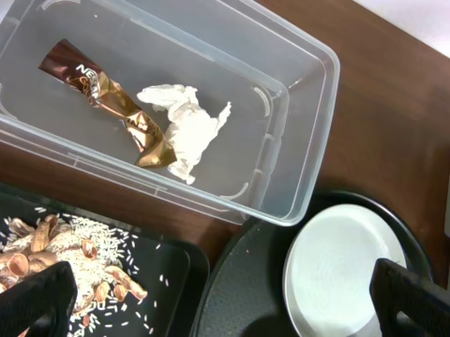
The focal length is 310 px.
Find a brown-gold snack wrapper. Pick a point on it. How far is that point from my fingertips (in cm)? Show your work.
Where the fingertips would meet: pixel (222, 276), depth ≈ 9.5 cm
Brown-gold snack wrapper: pixel (67, 65), depth ≈ 27.5 cm
Forward = object depth - fingertip depth = 27.5 - 9.5 = 18.0 cm
Right of the fingertips ≈ -14.3 cm
Down from the fingertips ≈ -12.9 cm
Total distance = sqrt(forward^2 + right^2 + down^2) = sqrt(18.0^2 + (-14.3)^2 + (-12.9)^2) = 26.4 cm
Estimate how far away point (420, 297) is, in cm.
7.2
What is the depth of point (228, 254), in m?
0.339
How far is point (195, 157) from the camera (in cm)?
32.4
